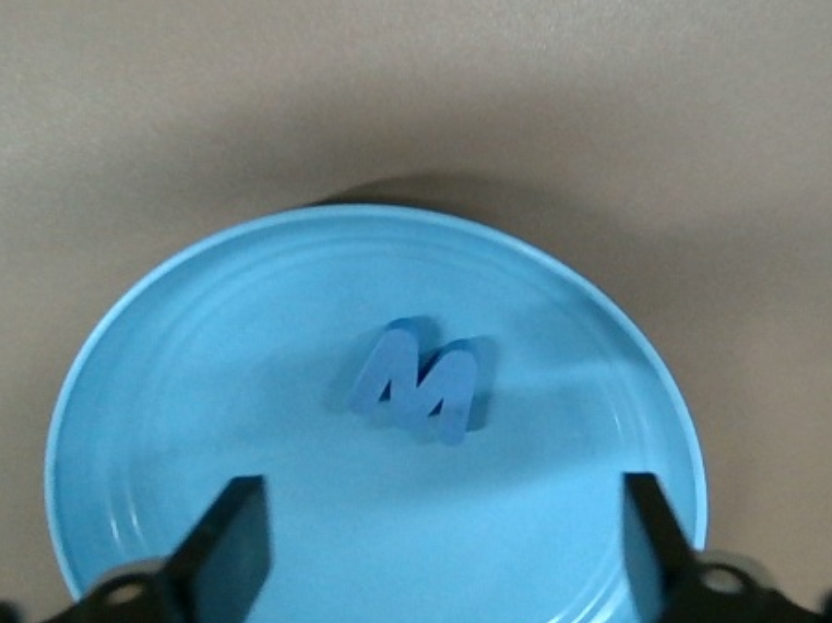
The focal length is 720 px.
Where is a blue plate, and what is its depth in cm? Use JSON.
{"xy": [428, 553], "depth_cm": 24.1}
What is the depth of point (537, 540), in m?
0.24
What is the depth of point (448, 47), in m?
0.20
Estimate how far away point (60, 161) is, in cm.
21.4
